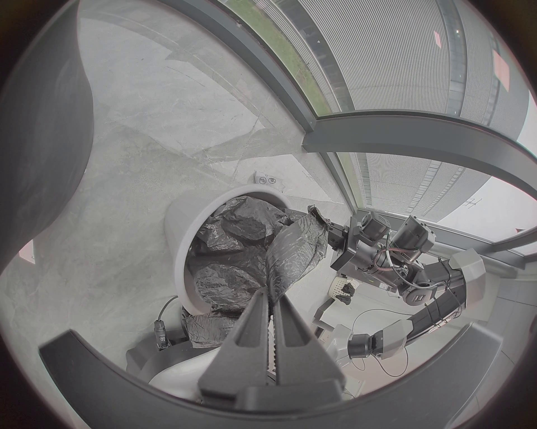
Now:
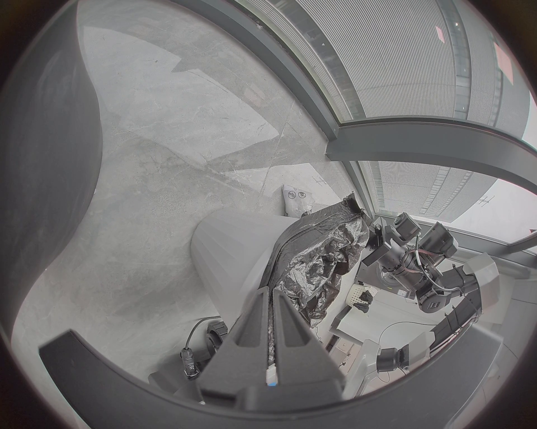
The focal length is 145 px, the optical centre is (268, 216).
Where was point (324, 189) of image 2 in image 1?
[299, 177]
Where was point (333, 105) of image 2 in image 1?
[310, 99]
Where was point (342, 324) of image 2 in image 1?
[324, 315]
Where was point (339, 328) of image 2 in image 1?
[321, 319]
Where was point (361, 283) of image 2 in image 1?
[344, 276]
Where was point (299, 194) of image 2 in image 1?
[270, 180]
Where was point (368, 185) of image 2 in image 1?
[349, 178]
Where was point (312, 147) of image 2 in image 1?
[287, 138]
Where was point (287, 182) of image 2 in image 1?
[259, 168]
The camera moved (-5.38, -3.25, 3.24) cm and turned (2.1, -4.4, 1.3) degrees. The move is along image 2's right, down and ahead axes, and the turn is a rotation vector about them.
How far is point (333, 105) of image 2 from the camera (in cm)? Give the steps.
Same point in image 1: (310, 99)
Lens distortion: too large to triangulate
Estimated depth ≈ 44.2 cm
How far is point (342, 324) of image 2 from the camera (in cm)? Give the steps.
Same point in image 1: (324, 315)
Lens distortion: too large to triangulate
Estimated depth ≈ 144.3 cm
